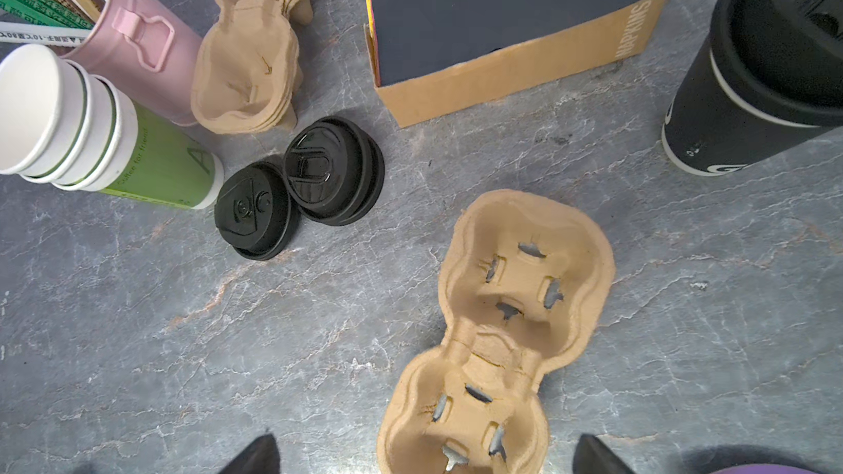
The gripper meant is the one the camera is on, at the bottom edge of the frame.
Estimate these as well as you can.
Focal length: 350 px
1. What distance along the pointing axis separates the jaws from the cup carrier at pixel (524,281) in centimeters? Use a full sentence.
Along the tool axis, the cup carrier at pixel (524,281) sits beyond the tool tip by 17.3 cm.
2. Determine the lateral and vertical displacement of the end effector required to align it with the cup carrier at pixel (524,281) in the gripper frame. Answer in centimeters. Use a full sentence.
The sideways and vertical offset from the gripper's axis to the cup carrier at pixel (524,281) is 8.0 cm to the right and 5.0 cm down.
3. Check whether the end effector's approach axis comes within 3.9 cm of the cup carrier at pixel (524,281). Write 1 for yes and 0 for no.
0
